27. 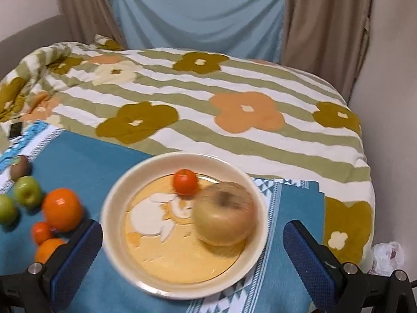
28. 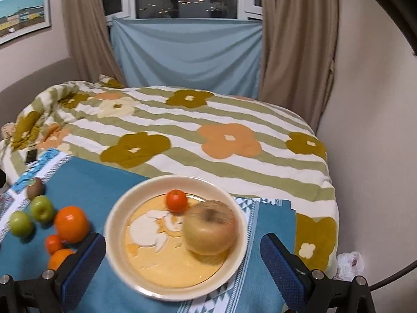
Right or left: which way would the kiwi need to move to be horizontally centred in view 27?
right

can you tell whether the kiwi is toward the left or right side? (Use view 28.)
left

